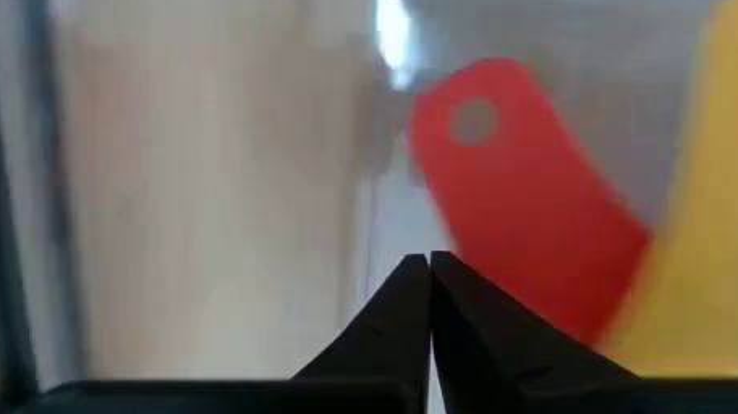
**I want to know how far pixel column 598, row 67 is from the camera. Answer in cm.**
13.3 centimetres

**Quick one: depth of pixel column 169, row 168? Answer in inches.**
6.5 inches

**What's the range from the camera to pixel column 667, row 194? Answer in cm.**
13.9 centimetres

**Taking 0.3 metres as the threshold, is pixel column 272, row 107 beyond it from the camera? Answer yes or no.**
no

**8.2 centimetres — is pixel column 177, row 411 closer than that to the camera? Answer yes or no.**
yes

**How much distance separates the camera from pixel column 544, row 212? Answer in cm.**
14.0 centimetres

